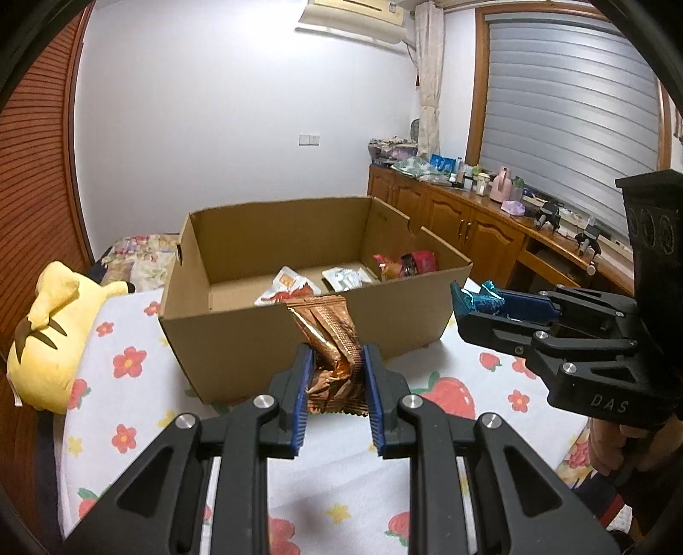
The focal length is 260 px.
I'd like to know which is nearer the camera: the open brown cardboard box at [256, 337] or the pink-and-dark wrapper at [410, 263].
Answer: Looks like the open brown cardboard box.
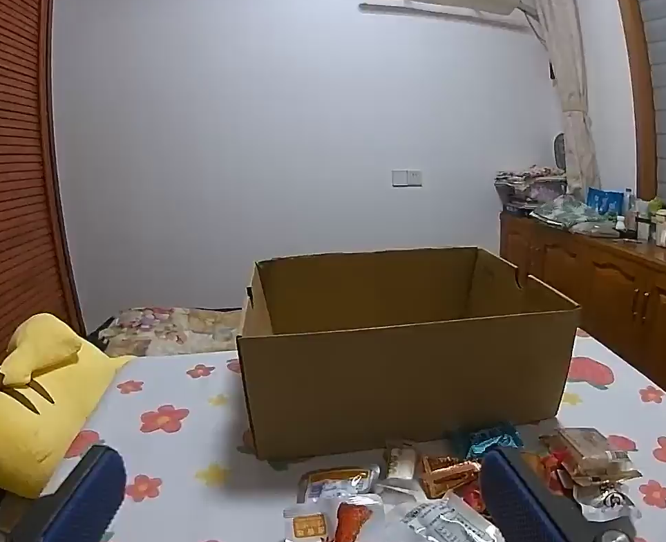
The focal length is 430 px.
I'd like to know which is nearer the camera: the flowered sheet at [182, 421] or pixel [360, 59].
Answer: Looks like the flowered sheet at [182, 421].
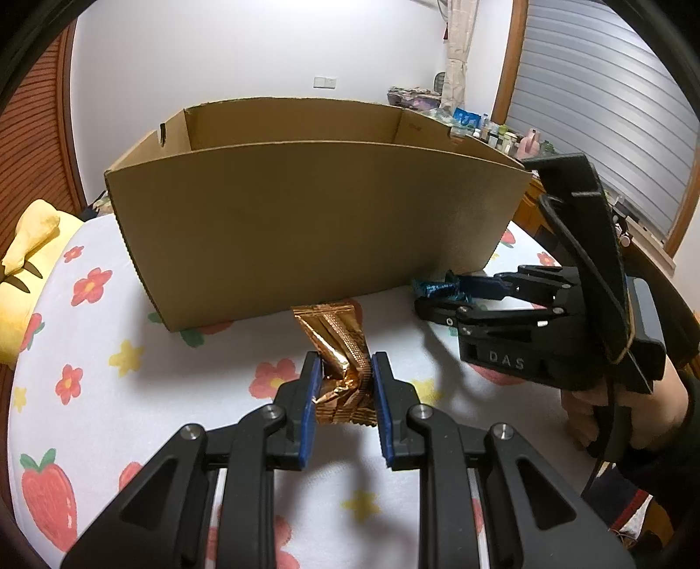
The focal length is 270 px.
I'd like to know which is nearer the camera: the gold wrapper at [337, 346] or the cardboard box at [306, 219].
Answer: Looks like the gold wrapper.
